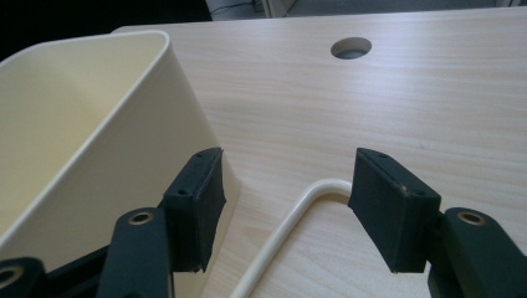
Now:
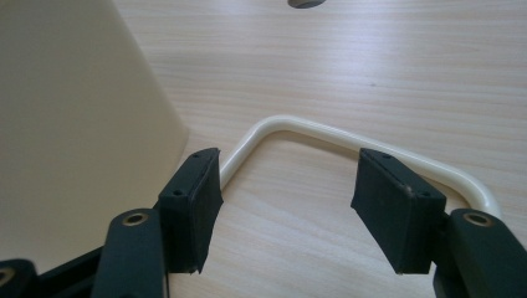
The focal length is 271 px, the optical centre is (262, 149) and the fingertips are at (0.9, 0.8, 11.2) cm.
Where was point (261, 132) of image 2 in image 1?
[315, 192]
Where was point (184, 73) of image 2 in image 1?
[233, 122]
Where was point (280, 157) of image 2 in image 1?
[332, 220]
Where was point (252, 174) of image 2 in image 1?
[305, 235]
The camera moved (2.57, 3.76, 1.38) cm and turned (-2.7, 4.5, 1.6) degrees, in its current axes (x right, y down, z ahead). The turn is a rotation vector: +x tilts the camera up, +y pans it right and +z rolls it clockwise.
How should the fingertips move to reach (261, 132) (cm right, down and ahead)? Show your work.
In image 1: (315, 192)
Lens distortion: small
Without the rotation = (315, 192) rotated by (2.7, -4.5, -1.6) degrees = (294, 177)
Disparity in y = 177 − 132 = 45 px
Pixels from centre = 177 − 149 = 28 px
Depth = (focal length × move down − pixels from centre × move ahead) / disparity = (271 × 3.76 − 28 × 1.38) / 45 = (1018.96 − 38.64) / 45 = 980.32 / 45 = 21.8 cm
Right of the camera = (x − centre x) × depth / focal length = (261 − 262) × 21.8 / 271 = -0.1 cm
Down from the camera = (y − centre y) × depth / focal length = (132 − 149) × 21.8 / 271 = -1.4 cm
Offset = (right, down, depth) − fingertips = (-0.1, -1.4, 21.8) − (0.9, 0.8, 11.2) = (-1.0, -2.2, 10.6) cm
Between the fingers? no
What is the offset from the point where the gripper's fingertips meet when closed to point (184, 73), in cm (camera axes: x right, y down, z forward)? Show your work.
In image 1: (233, 122)
Lens distortion: small
Without the rotation = (233, 122) rotated by (2.7, -4.5, -1.6) degrees = (210, 110)
Disparity in y = 110 − 73 = 37 px
Pixels from centre = 110 − 149 = -39 px
Depth = (focal length × move down − pixels from centre × move ahead) / disparity = (271 × 3.76 − (-39) × 1.38) / 37 = (1018.96 − (-53.82)) / 37 = 1072.78 / 37 = 29.0 cm
Right of the camera = (x − centre x) × depth / focal length = (184 − 262) × 29.0 / 271 = -8.3 cm
Down from the camera = (y − centre y) × depth / focal length = (73 − 149) × 29.0 / 271 = -8.1 cm
Offset = (right, down, depth) − fingertips = (-8.3, -8.1, 29.0) − (0.9, 0.8, 11.2) = (-9.2, -8.9, 17.8) cm
Between the fingers? no
